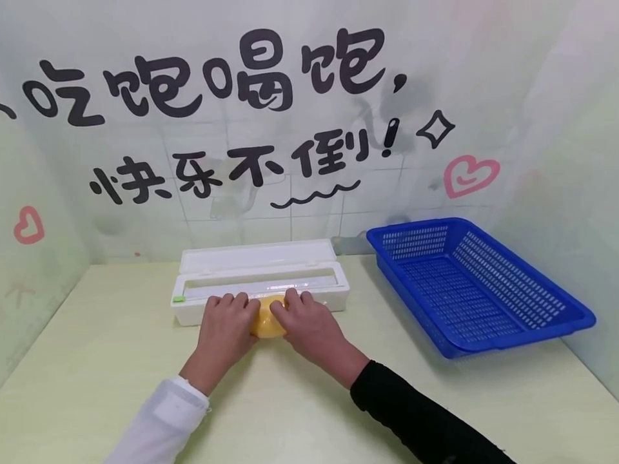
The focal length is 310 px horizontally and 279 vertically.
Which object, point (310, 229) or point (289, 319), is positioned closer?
point (289, 319)

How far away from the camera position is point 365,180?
0.679m

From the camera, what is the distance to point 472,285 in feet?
2.363

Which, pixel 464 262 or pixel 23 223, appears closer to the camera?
pixel 23 223

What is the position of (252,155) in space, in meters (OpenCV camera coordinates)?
(-0.112, -0.165, 0.597)

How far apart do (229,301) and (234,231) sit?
0.867 feet

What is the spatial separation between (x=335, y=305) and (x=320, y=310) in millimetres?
166

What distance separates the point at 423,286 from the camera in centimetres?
71.7

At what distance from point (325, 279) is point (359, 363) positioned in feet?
0.715

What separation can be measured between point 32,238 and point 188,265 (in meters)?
0.293

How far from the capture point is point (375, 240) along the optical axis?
0.710 m

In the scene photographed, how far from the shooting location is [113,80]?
18.79 inches

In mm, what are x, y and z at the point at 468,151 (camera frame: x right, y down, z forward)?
(331, -186, 669)

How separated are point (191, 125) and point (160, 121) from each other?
5.3 cm

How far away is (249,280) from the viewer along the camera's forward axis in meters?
0.628

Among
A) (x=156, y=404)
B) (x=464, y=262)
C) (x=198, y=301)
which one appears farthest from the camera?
(x=464, y=262)

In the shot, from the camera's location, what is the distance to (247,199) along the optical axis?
0.665 meters

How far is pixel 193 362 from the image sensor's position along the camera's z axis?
421 mm

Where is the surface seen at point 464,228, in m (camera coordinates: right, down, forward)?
(0.367, -0.009, 0.768)

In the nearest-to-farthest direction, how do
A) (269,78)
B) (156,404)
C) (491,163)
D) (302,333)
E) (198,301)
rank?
(156,404)
(302,333)
(269,78)
(198,301)
(491,163)

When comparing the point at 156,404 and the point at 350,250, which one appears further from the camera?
the point at 350,250

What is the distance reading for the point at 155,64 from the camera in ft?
1.544

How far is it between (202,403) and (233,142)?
1.553ft
